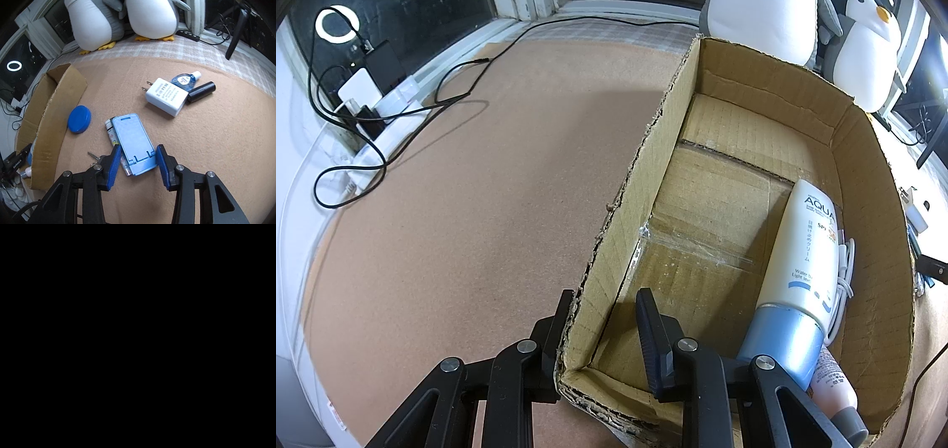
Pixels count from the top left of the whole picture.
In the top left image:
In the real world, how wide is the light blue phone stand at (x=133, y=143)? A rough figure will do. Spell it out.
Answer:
three centimetres
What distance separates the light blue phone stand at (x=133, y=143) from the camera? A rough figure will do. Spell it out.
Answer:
twelve centimetres
